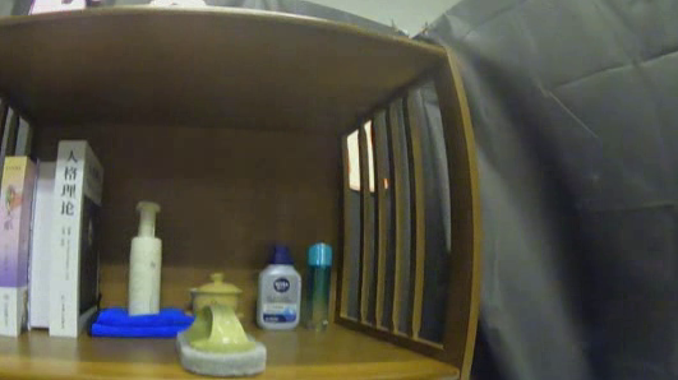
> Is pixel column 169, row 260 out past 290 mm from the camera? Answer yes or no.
Yes.
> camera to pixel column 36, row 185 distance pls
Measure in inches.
15.8 in.
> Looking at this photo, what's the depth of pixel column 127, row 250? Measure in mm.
555 mm.
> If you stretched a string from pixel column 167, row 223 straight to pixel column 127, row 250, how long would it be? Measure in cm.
7.8 cm.
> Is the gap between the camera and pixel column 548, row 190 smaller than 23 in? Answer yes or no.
No.
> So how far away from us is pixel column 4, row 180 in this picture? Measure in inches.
13.8 in.
